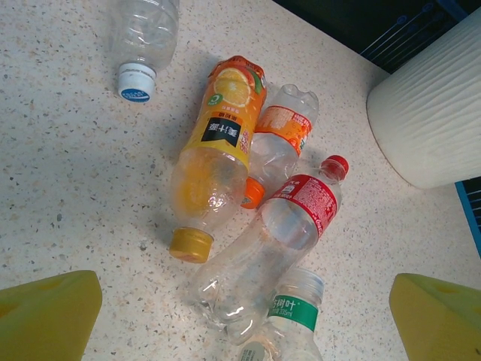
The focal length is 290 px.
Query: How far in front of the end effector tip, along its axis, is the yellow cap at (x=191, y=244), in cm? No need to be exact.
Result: 10 cm
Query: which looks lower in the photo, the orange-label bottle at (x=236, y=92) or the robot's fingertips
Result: the robot's fingertips
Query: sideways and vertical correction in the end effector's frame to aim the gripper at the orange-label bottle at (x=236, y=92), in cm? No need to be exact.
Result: left 1 cm / up 2 cm
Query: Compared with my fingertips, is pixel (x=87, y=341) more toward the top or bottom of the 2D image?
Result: bottom
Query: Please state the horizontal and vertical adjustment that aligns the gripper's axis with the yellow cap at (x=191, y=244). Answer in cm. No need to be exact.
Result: left 4 cm / down 6 cm
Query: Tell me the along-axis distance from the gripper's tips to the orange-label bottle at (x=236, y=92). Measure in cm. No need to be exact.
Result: 21 cm
